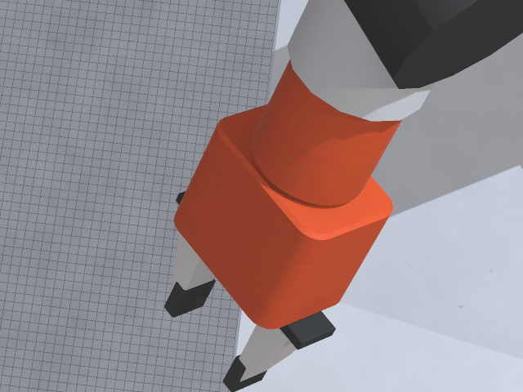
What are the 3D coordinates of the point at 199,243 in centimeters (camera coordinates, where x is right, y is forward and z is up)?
(-2.7, 84.1, -2.1)

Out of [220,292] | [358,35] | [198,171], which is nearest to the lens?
[358,35]

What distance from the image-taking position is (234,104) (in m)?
2.173

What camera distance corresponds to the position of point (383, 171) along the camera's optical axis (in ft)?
4.189

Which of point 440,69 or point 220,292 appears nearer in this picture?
point 440,69

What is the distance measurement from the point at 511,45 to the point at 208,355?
86.9cm

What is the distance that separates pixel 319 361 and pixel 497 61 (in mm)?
243

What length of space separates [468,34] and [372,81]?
0.047 m

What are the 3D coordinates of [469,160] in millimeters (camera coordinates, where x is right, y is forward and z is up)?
(140, 1279, 24)

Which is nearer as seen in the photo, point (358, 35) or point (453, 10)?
point (453, 10)

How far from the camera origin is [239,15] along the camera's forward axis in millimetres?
2203

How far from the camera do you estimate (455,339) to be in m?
1.245

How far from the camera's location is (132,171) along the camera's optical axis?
7.056ft

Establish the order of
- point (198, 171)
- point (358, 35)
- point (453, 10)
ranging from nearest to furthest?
point (453, 10) < point (358, 35) < point (198, 171)

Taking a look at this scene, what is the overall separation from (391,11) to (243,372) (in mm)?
235

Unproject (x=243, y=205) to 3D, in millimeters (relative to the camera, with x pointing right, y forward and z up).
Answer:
(-8, 811, -4)

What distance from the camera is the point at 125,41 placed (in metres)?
2.194

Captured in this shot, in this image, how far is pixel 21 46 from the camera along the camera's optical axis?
7.192 feet

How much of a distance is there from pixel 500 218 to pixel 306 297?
46.7cm

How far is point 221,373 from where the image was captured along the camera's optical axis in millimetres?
2086

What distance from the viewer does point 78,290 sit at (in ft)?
6.929

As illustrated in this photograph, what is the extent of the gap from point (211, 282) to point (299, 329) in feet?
0.250

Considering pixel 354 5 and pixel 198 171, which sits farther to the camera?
pixel 198 171
